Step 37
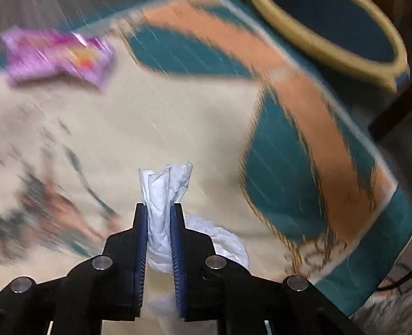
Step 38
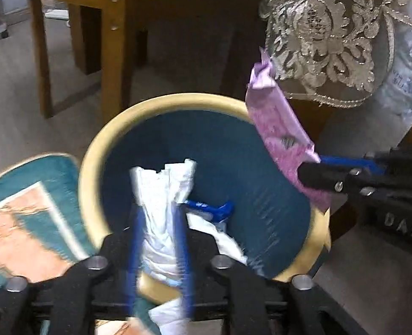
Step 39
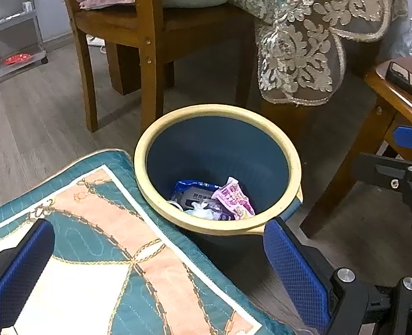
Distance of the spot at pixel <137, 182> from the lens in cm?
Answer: 35.9
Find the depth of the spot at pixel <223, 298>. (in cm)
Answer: 28.3
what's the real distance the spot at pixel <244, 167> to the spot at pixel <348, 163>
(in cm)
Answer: 21.7
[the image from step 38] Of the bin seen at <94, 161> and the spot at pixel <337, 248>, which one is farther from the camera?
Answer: spot at pixel <337, 248>
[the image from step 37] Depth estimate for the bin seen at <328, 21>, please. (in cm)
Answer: 40.7
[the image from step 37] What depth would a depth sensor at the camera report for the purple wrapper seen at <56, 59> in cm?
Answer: 20.5
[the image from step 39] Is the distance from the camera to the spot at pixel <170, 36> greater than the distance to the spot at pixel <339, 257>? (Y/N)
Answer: N
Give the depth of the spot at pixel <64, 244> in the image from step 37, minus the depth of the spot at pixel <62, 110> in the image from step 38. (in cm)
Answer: -47.7
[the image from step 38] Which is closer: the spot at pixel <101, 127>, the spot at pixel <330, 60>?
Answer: spot at pixel <330, 60>
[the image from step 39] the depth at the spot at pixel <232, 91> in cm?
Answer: 104.5
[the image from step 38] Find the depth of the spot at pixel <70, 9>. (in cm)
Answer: 60.7
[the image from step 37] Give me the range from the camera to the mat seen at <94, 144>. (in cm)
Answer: 20.1
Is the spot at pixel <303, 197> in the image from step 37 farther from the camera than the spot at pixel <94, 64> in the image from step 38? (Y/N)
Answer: N
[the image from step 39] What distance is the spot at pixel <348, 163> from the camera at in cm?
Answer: 44.5
